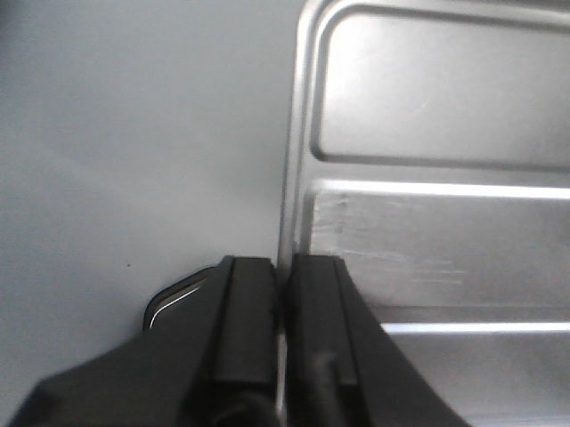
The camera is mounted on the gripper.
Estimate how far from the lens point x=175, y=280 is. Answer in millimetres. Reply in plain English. The camera sees point x=175, y=280 at a depth of 955mm.
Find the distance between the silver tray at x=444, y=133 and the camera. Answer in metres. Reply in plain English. The silver tray at x=444, y=133 has a depth from the camera of 0.141m.
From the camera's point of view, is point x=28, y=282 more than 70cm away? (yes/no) yes
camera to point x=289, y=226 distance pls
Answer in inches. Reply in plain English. From the lens, point x=289, y=226 is about 5.0in away.
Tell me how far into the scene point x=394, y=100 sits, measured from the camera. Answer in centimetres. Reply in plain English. The estimated depth of point x=394, y=100 from the camera is 13.6cm.
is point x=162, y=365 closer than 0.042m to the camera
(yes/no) no
